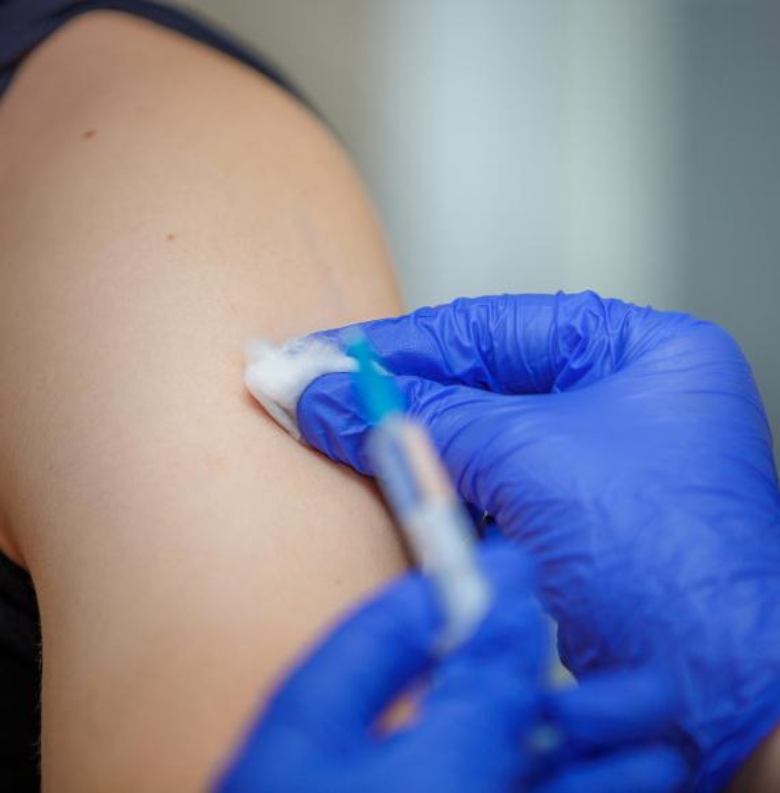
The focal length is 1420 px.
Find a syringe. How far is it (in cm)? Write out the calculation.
Position in the image: (420, 496)
Edge pixels: (355, 332), (472, 630)
Size in the image = √((472 - 355)² + (630 - 332)²) = 320 px
Physical size ≈ 5.9 cm
Distance from the camera = focal length · physical size / size in the image = 1420 · 5.9 / 320 = 26.2 cm
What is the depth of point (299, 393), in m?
0.348
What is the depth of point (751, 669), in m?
0.308
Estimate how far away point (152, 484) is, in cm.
32.6
